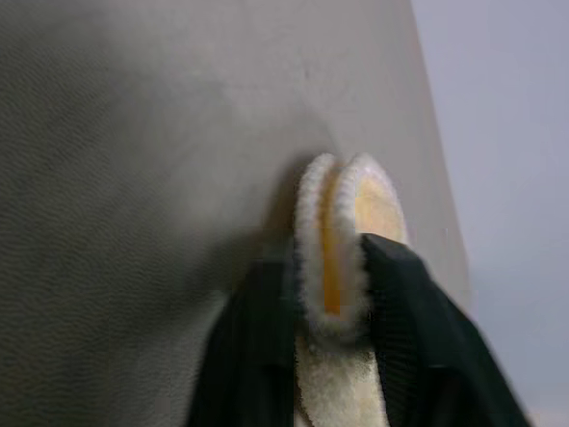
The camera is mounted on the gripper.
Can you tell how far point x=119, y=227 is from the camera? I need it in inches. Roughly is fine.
About 3 inches.
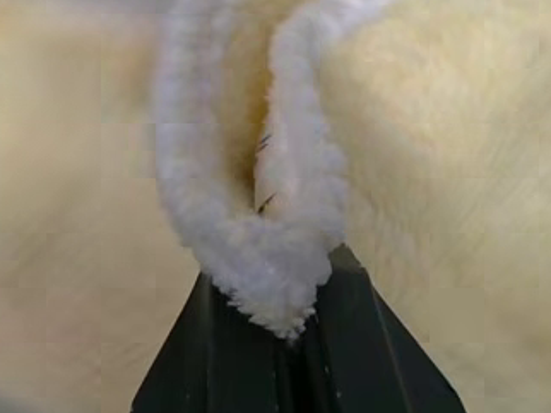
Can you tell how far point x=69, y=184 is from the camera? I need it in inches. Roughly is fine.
About 7 inches.
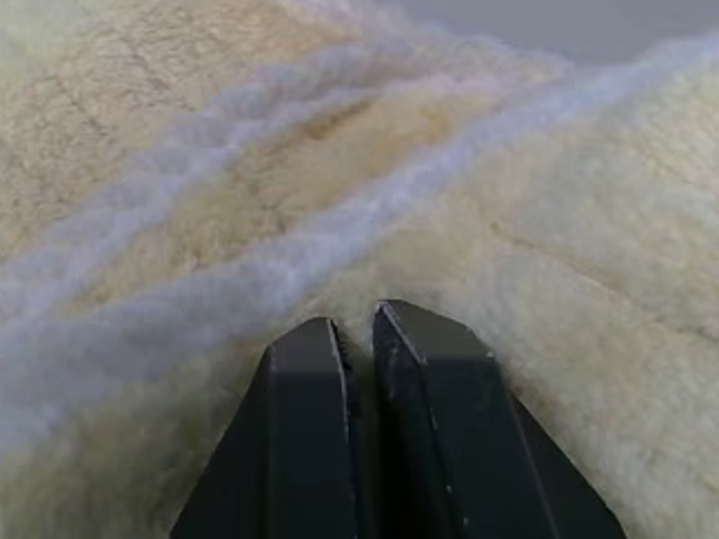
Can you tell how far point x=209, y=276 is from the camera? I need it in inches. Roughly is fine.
About 4 inches.
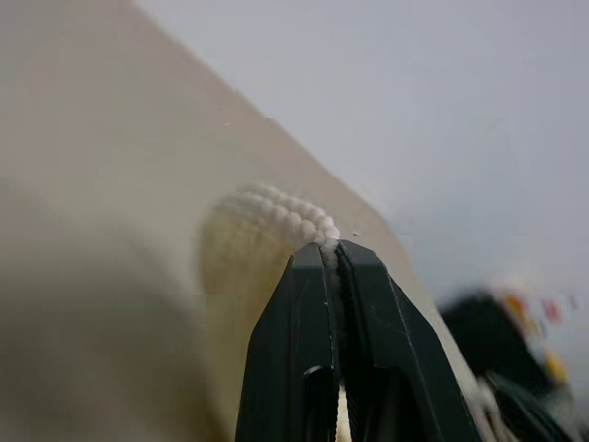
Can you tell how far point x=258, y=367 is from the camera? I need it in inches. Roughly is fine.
About 2 inches.
